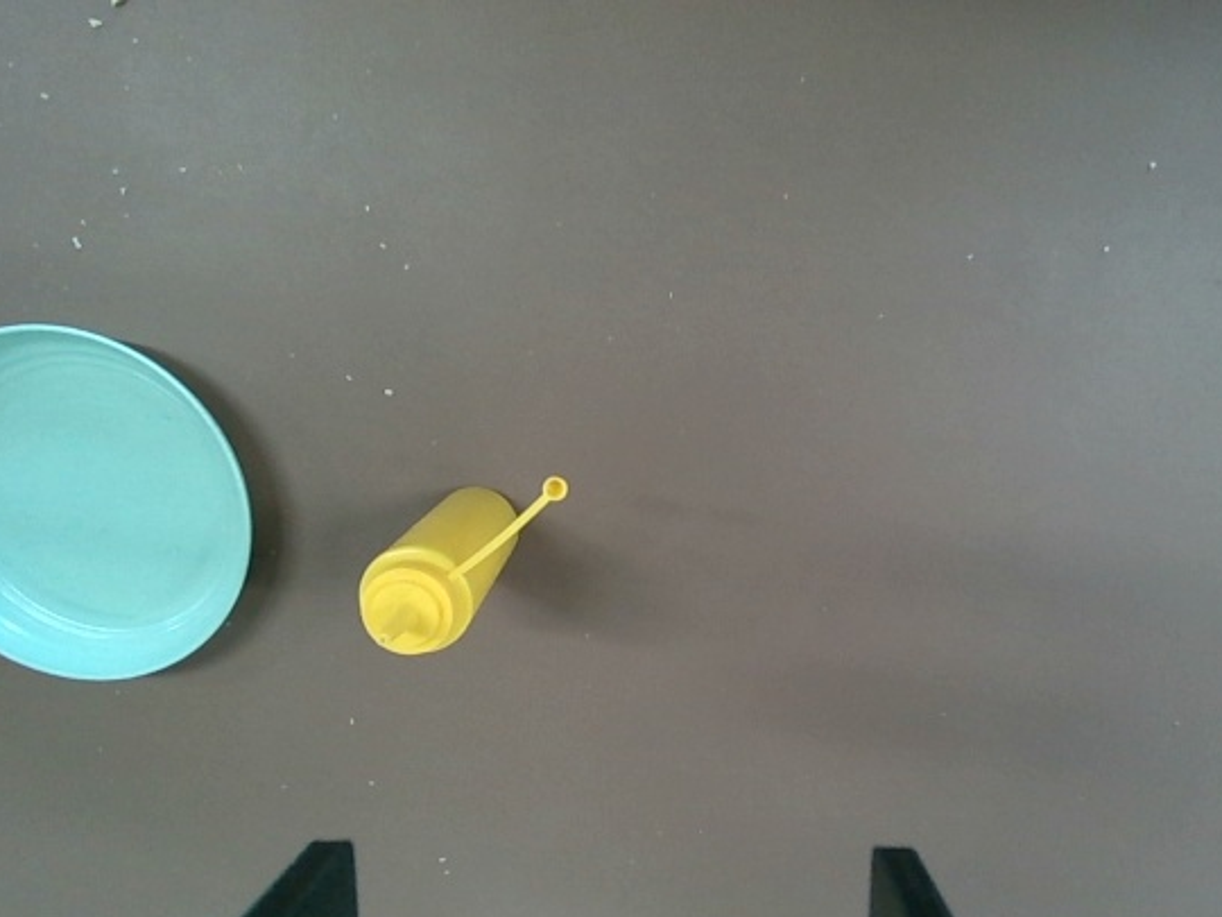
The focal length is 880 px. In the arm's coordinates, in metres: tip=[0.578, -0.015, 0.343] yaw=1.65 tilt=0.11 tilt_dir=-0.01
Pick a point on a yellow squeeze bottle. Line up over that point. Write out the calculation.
Yellow squeeze bottle: pixel (419, 594)
Spot straight below the gripper: (660, 516)
Gap right in the picture ≈ -0.095 m
Gap up in the picture ≈ -0.002 m
Picture right, in the arm's axes = (cos(yaw), sin(yaw)) = (cos(1.65), sin(1.65)) = (-0.079, 0.997)
Picture up, in the arm's axes = (-sin(yaw), cos(yaw)) = (-0.997, -0.079)
Move = gap right × picture right + gap up × picture up = -0.095 × (-0.079, 0.997) + (-0.002) × (-0.997, -0.079) = (0.009, -0.095) m
Goal = tip + move = (0.578, -0.015) + (0.009, -0.095) = (0.587, -0.110) m
Length of the move = √(0.009² + (-0.095)²) = 0.095 m
Already lined up (within 0.02 m)? 0.095 ≥ 0.02, so no
